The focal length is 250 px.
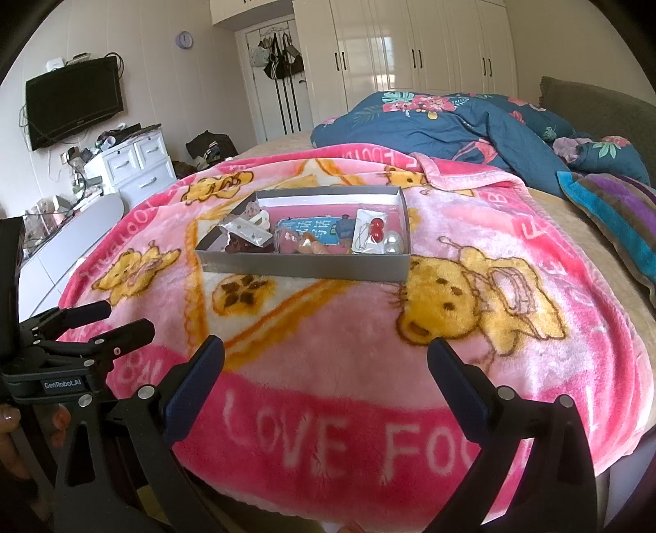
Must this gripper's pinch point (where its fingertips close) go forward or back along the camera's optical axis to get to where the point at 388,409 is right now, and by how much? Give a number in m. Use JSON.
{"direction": "forward", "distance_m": 0.043}

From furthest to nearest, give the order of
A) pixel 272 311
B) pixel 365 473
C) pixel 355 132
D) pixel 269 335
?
pixel 355 132 → pixel 272 311 → pixel 269 335 → pixel 365 473

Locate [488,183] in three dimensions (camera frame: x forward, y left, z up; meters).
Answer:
(0.461, -0.369, 0.196)

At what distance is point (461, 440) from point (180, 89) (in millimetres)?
2795

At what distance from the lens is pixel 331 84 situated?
2.157 m

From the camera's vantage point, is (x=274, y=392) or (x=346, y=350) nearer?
(x=274, y=392)

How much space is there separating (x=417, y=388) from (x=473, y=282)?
155mm

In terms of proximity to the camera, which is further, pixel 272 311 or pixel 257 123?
pixel 257 123

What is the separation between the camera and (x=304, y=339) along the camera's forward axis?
24.0cm

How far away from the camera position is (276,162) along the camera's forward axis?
708 mm

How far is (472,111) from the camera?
49.6 cm

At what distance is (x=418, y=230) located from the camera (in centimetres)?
37.2

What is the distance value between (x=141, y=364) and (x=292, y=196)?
40.7 cm

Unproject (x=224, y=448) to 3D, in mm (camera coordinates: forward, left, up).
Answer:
(161, 86, -152)

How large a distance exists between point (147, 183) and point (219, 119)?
1609mm

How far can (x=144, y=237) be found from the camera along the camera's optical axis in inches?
19.42

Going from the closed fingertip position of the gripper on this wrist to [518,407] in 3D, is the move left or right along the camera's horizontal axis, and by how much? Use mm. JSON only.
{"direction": "right", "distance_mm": 59}

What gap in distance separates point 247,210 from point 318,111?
2583 mm

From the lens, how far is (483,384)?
68 millimetres

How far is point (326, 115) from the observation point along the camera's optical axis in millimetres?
2403

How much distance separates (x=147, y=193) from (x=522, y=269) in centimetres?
176.9

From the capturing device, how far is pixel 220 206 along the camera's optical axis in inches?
22.30

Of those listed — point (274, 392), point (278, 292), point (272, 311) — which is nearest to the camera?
point (274, 392)

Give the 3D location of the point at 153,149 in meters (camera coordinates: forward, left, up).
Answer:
(1.235, 1.145, 0.798)

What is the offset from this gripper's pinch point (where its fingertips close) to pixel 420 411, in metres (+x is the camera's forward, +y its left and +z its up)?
(0.036, -0.073, -0.075)

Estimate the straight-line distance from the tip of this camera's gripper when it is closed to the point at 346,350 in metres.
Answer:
0.104

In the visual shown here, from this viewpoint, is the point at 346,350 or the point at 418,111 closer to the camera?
the point at 346,350
